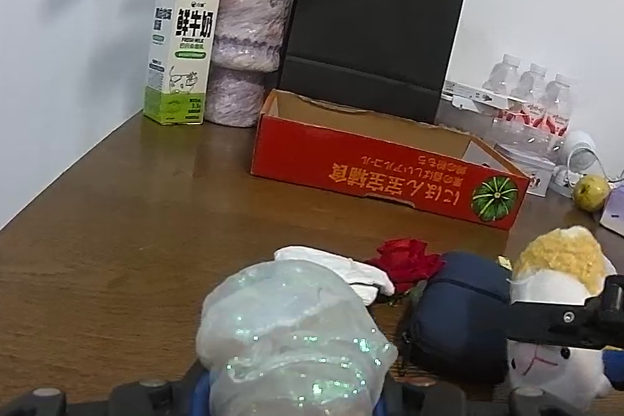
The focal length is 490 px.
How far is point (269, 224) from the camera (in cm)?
44.1
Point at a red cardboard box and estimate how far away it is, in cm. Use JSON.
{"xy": [308, 142], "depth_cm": 52.7}
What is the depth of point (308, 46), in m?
0.713
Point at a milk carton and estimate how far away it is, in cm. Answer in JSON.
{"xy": [187, 2], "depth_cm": 62.7}
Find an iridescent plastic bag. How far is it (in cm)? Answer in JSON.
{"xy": [293, 349], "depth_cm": 11.8}
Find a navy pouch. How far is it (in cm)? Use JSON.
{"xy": [454, 335], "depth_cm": 28.0}
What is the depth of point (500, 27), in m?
0.794
